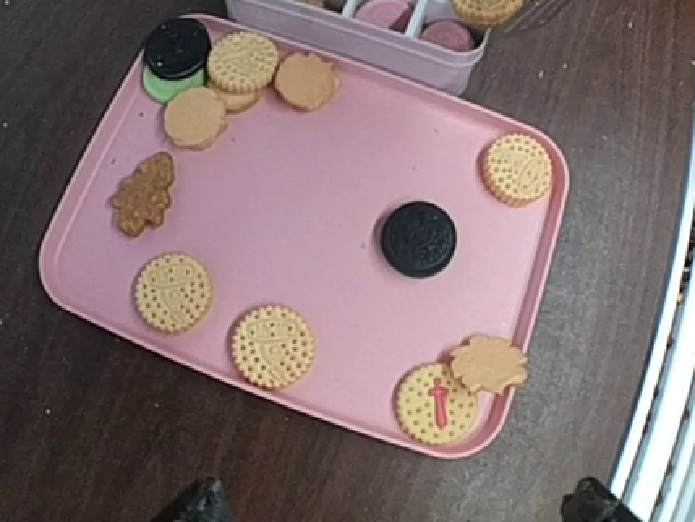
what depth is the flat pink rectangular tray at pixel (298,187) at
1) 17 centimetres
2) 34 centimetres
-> 2)
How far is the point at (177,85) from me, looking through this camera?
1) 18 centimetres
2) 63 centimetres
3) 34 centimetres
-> 3)
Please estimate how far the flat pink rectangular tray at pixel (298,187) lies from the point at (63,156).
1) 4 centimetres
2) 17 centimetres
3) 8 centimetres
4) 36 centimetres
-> 2)
